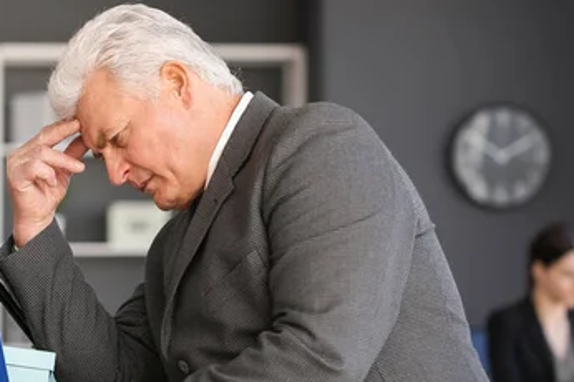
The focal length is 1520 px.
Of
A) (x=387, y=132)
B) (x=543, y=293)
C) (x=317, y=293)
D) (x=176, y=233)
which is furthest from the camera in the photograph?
(x=387, y=132)

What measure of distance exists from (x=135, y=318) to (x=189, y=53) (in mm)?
524

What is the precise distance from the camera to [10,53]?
20.8 feet

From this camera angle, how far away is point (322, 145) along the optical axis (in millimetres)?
2030

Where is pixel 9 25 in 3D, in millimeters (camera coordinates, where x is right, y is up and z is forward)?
(-1230, 731, 6710)

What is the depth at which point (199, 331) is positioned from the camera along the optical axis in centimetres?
213

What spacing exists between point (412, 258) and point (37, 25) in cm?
488

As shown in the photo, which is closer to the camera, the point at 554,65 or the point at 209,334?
the point at 209,334

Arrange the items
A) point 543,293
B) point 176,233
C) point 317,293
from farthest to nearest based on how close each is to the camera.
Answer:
point 543,293, point 176,233, point 317,293

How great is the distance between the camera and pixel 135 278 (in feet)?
21.9

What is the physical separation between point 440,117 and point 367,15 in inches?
20.1

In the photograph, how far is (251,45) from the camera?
259 inches

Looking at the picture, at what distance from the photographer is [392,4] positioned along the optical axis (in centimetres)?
625

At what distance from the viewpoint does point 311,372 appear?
1.89 metres

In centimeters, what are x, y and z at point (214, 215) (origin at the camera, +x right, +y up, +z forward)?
(-10, -3, 212)

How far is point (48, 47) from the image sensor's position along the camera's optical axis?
6.30 metres

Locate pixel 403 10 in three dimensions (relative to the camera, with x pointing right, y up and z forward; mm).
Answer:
(477, 734, 6256)

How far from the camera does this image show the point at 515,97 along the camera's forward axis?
6338 millimetres

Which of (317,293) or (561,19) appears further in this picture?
(561,19)

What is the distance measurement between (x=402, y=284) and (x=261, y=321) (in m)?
0.20

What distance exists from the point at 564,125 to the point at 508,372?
174cm

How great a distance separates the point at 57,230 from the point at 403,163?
3.95m

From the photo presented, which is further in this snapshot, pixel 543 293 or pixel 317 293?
pixel 543 293
